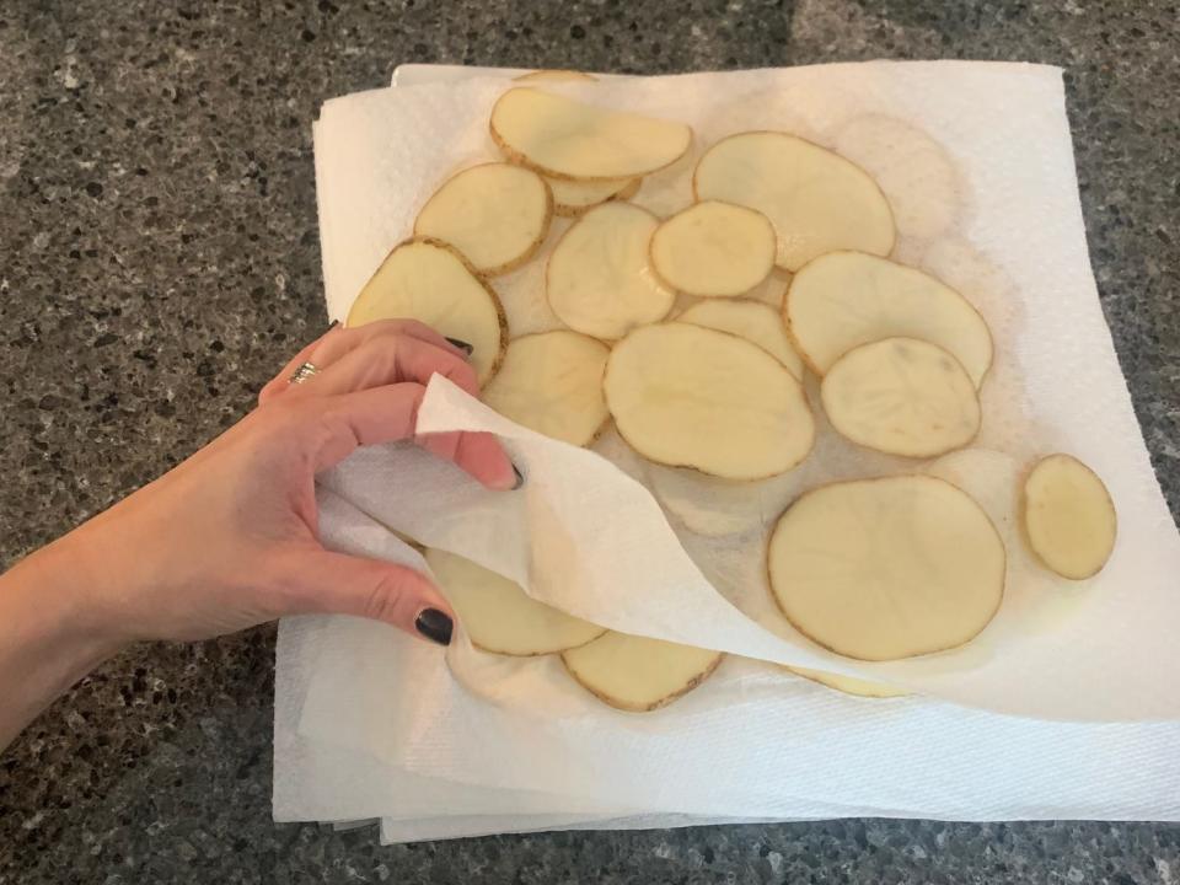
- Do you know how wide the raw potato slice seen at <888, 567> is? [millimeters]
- 60 millimeters.
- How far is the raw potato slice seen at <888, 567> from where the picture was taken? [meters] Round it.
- 0.48 meters.
